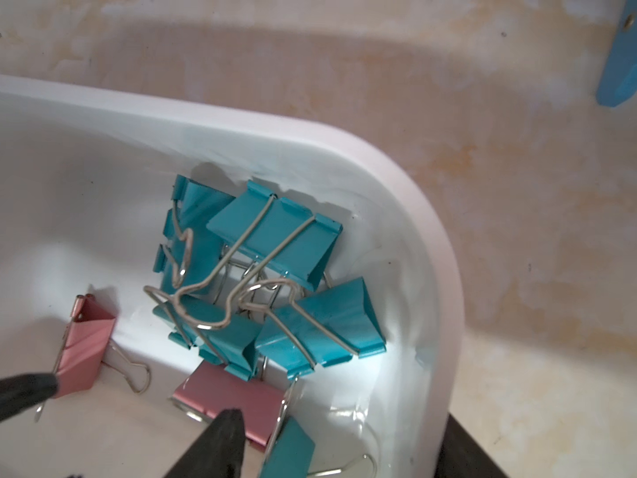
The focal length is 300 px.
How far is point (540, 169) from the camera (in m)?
0.13
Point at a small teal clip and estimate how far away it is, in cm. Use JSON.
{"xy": [300, 261], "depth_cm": 14.2}
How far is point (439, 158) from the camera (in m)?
0.14
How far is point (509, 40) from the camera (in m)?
0.13
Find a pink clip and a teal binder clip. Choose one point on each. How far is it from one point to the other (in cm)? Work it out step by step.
Pink clip: at (211, 392), depth ≈ 15.4 cm
Teal binder clip: at (326, 327), depth ≈ 14.0 cm
Offset in the image plane ≈ 6.9 cm
Depth offset = 15.4 − 14.0 = 1.4 cm
Straight-line distance = √(offset in the image plane² + depth offset²) = √(6.9² + 1.4²) = 7.0 cm
